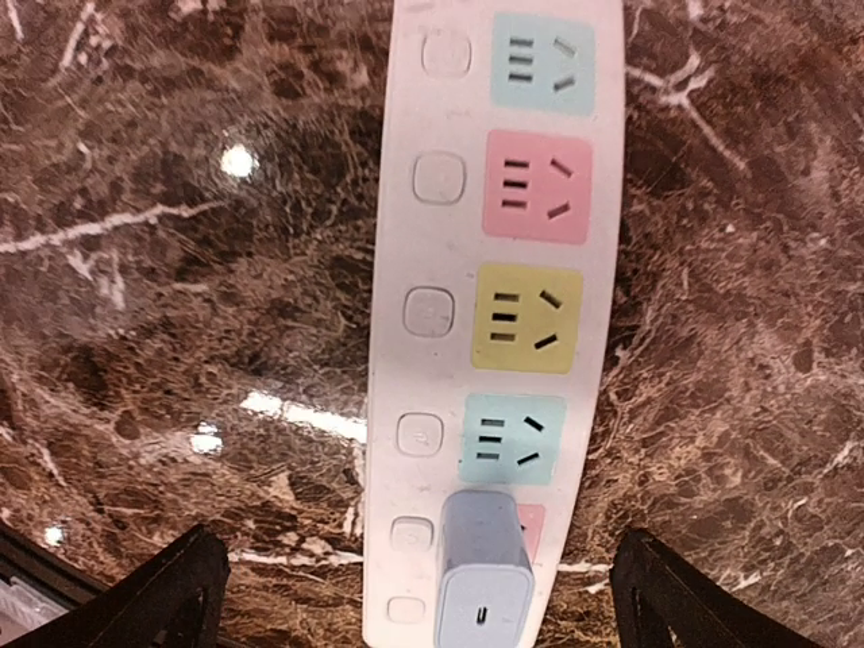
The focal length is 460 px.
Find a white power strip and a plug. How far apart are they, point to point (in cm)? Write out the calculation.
White power strip: pixel (502, 161), depth ≈ 13.5 cm
Plug: pixel (488, 579), depth ≈ 11.6 cm
Difference in the image plane ≈ 12.2 cm
Depth difference = 13.5 − 11.6 = 1.9 cm
Distance = √(difference in the image plane² + depth difference²) = √(12.2² + 1.9²) = 12.3 cm
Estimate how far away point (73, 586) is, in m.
0.22
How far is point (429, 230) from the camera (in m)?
0.14
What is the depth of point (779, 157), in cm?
15.4
